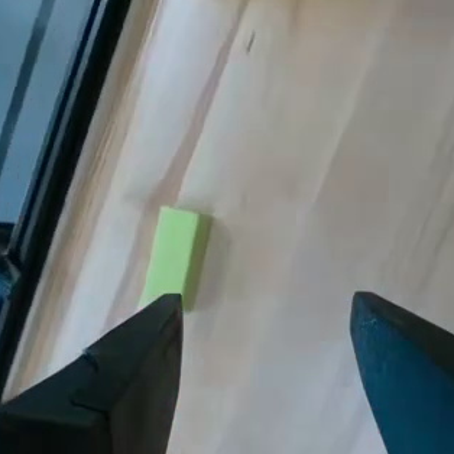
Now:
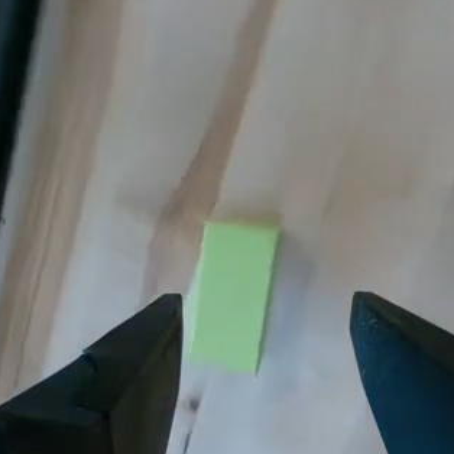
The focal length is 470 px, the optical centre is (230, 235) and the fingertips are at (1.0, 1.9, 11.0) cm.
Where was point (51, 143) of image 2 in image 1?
[94, 164]
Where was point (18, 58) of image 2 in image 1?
[84, 111]
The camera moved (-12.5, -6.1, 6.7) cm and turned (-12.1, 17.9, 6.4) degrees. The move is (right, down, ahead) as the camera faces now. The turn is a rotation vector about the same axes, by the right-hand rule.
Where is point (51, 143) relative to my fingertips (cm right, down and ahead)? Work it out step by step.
Match in image 1: (94, 164)
Lens distortion: small
With the camera's turn undone = (94, 164) rotated by (12.1, -17.9, -6.4) degrees = (-118, 64)
Parallax in x = -118 - 51 = -169 px
Pixels from centre = -118 - 230 = -348 px
Depth = (focal length * move right - pixels from centre * move ahead) / parallax = (470 * (-12.5) - (-348) * 6.7) / (-169) = (-5875 - (-2331.6)) / (-169) = -3543.4 / (-169) = 21.0 cm
Right of the camera = (x - centre x) * depth / focal length = (51 - 230) * 21.0 / 470 = -8.0 cm
Down from the camera = (y - centre y) * depth / focal length = (143 - 235) * 21.0 / 470 = -4.1 cm
Offset = (right, down, depth) - fingertips = (-8.0, -4.1, 21.0) - (1.0, 1.9, 11.0) = (-9.0, -6.0, 10.0) cm
Between the fingers? no
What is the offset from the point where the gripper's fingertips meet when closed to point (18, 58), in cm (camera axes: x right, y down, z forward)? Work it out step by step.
Match in image 1: (84, 111)
Lens distortion: small
With the camera's turn undone = (84, 111) rotated by (12.1, -17.9, -6.4) degrees = (-150, -7)
Parallax in x = -150 - 18 = -168 px
Pixels from centre = -150 - 230 = -380 px
Depth = (focal length * move right - pixels from centre * move ahead) / parallax = (470 * (-12.5) - (-380) * 6.7) / (-168) = (-5875 - (-2546)) / (-168) = -3329 / (-168) = 19.8 cm
Right of the camera = (x - centre x) * depth / focal length = (18 - 230) * 19.8 / 470 = -8.9 cm
Down from the camera = (y - centre y) * depth / focal length = (58 - 235) * 19.8 / 470 = -7.5 cm
Offset = (right, down, depth) - fingertips = (-8.9, -7.5, 19.8) - (1.0, 1.9, 11.0) = (-9.9, -9.4, 8.8) cm
Between the fingers? no
